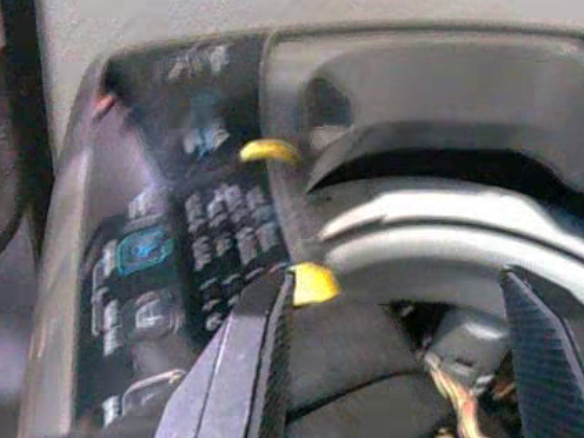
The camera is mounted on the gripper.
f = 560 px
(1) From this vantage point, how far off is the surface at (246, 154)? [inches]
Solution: Around 10.4in.
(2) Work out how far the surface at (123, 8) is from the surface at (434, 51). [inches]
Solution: Around 11.7in.
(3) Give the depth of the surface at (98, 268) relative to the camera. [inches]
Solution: Around 8.2in.
